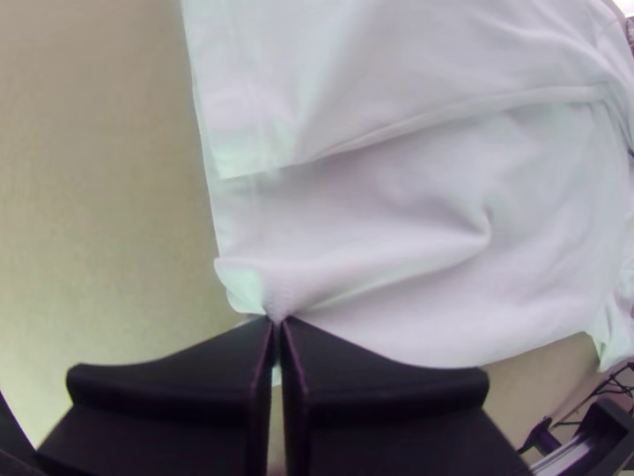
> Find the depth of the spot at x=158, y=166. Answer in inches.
about 5.6 inches
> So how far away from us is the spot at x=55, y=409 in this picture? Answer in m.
about 0.150 meters
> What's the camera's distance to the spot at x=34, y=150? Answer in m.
about 0.123 meters
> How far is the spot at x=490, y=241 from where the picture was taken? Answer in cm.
about 18.3 centimeters
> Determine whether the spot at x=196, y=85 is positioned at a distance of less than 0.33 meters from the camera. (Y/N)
Y
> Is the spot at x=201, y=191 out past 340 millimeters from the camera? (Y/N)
N
